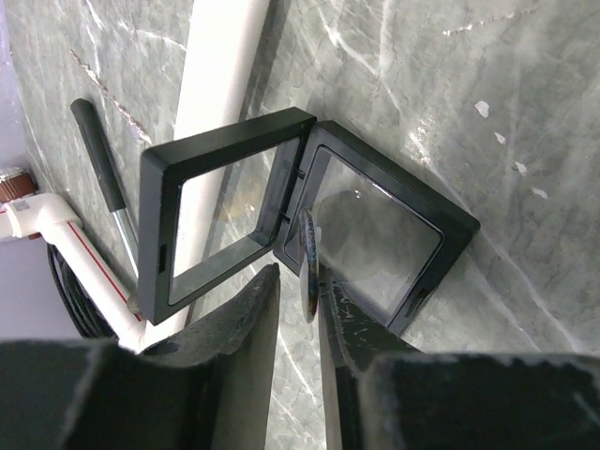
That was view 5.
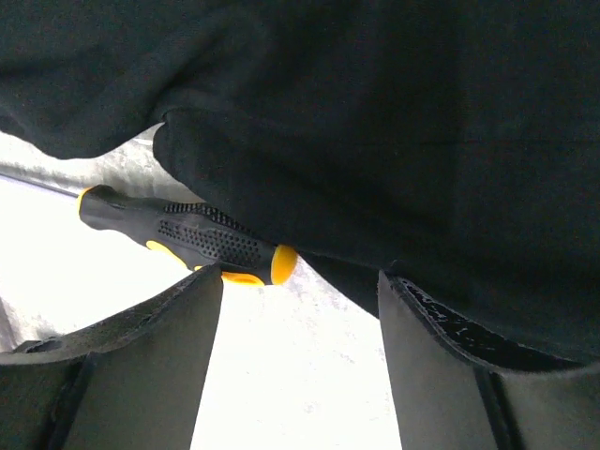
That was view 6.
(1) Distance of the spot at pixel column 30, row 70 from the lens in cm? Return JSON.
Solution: {"result_cm": 17}
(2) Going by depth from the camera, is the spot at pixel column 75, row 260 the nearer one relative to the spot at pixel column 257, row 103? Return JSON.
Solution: {"result": false}
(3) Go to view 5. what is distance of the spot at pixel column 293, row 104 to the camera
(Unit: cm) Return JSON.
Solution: {"result_cm": 17}
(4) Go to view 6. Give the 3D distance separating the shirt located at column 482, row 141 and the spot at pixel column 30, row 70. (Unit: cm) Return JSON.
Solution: {"result_cm": 18}
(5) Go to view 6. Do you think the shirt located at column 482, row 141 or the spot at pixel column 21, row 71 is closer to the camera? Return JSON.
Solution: {"result": "shirt located at column 482, row 141"}
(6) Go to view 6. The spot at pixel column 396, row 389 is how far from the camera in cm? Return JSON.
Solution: {"result_cm": 11}
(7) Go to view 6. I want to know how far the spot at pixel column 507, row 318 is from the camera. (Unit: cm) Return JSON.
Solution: {"result_cm": 13}
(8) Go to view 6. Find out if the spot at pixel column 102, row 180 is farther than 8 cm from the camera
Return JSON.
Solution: {"result": true}
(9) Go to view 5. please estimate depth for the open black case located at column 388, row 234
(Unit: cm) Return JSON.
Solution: {"result_cm": 15}
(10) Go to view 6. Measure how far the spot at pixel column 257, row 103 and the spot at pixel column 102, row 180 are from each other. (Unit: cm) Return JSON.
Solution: {"result_cm": 10}
